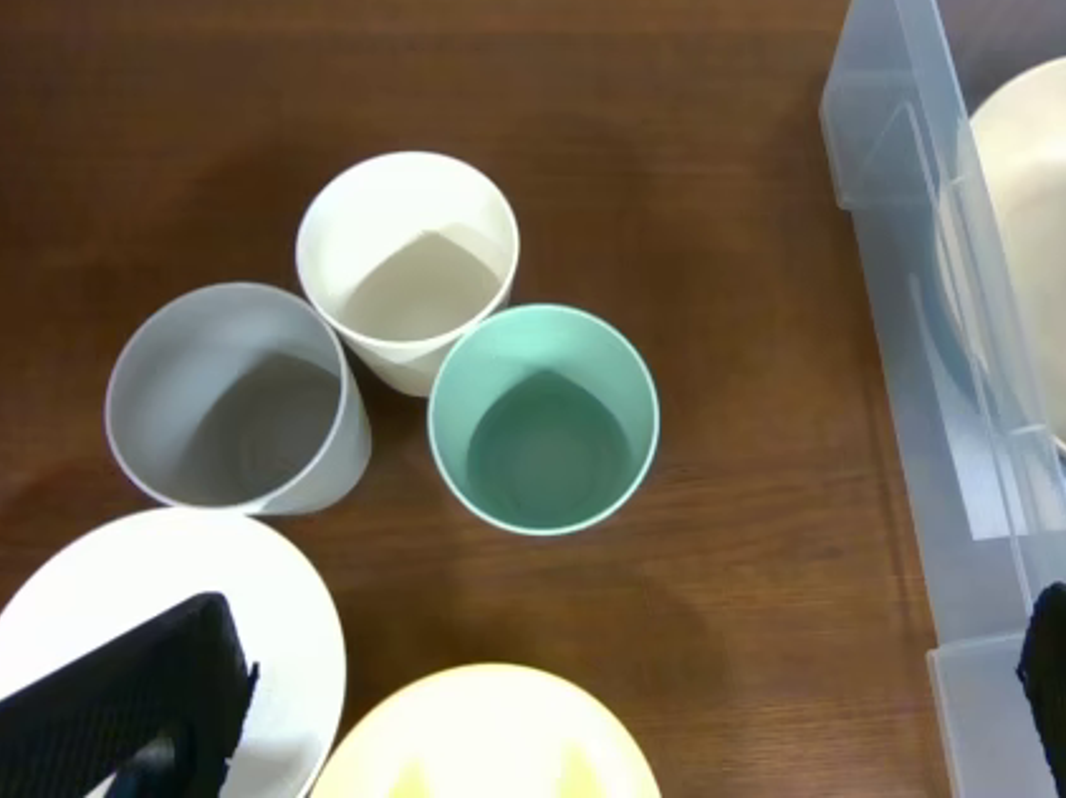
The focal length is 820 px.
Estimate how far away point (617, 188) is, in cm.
40.0
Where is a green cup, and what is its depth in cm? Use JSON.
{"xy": [544, 402], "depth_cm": 34.9}
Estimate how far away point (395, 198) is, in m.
0.313
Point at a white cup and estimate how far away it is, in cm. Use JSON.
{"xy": [407, 228], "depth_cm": 33.1}
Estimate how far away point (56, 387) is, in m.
0.345
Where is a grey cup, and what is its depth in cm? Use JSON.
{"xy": [233, 415], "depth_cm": 32.8}
